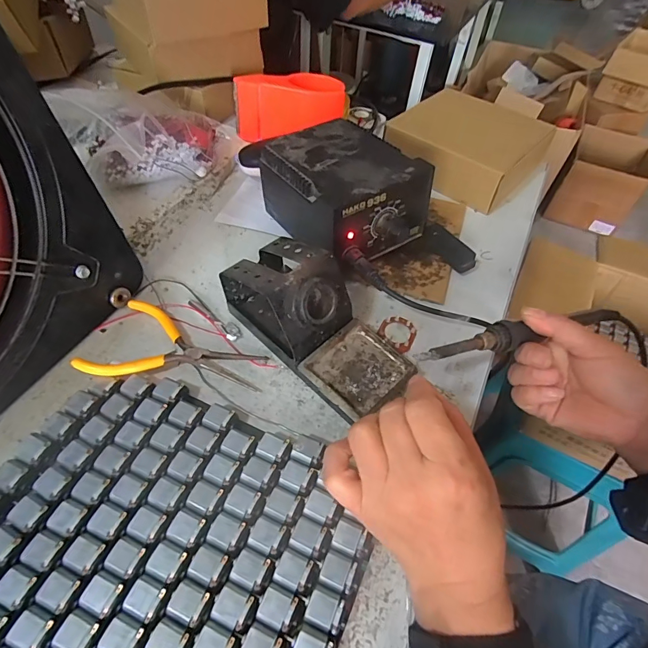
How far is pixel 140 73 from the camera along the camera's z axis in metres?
0.553

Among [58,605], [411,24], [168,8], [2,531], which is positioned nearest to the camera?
[58,605]

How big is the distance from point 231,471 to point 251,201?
0.316 meters

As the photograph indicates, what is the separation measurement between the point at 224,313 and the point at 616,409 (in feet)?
1.035

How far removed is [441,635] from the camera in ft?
0.692

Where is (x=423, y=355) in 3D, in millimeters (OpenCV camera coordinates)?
(68, 22, 277)

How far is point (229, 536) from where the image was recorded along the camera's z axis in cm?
24.9

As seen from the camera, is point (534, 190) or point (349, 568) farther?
point (534, 190)

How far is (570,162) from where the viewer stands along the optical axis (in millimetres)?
1522

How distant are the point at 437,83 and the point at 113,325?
220.9 cm

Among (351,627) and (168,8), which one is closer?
(351,627)

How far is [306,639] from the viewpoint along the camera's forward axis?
0.715 ft

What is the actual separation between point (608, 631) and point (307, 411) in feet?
1.049

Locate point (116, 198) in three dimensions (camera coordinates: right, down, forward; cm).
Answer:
(-23.6, -14.3, 46.0)

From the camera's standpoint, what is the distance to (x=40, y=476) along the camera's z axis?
0.269 metres

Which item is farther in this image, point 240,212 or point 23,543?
point 240,212

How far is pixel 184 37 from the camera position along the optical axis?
487 mm

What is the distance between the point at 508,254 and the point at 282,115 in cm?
32.9

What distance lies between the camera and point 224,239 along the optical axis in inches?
17.10

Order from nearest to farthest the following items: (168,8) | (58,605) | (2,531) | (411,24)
(58,605), (2,531), (168,8), (411,24)

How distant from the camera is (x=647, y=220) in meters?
1.742

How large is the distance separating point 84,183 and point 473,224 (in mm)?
389

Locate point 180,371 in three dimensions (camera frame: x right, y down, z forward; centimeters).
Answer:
(-11.9, 3.9, 33.4)
